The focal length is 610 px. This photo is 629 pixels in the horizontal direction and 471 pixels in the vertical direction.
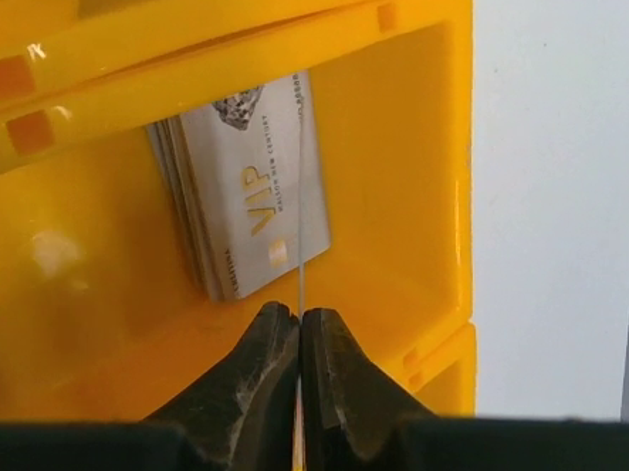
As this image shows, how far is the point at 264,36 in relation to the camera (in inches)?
5.07

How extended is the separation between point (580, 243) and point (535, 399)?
0.433 feet

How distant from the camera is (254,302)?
0.235m

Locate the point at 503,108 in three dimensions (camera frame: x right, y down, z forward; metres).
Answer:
(0.104, -0.070, 0.337)

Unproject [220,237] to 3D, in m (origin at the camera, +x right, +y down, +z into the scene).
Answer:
(-0.033, 0.001, 0.218)

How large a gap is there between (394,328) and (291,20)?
0.115m

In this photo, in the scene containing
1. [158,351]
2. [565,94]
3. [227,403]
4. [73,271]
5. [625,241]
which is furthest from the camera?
[625,241]

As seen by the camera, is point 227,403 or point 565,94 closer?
point 227,403

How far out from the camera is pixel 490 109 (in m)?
0.329

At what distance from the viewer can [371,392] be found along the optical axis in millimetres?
85

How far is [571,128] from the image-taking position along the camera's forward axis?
0.391 metres

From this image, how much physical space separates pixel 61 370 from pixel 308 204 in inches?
4.20

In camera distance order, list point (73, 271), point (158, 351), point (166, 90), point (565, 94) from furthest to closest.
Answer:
point (565, 94) → point (158, 351) → point (73, 271) → point (166, 90)

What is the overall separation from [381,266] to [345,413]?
157 mm

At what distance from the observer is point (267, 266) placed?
23.6 cm

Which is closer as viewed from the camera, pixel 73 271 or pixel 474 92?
pixel 73 271

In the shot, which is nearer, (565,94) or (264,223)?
(264,223)

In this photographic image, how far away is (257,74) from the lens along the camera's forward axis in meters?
0.130

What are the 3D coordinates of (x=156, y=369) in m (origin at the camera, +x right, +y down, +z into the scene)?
(-0.055, 0.047, 0.214)

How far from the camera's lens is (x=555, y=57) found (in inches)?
13.96

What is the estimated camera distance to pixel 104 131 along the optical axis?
11.3 cm

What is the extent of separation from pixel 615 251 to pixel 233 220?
392 mm

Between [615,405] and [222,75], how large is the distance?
0.634 m
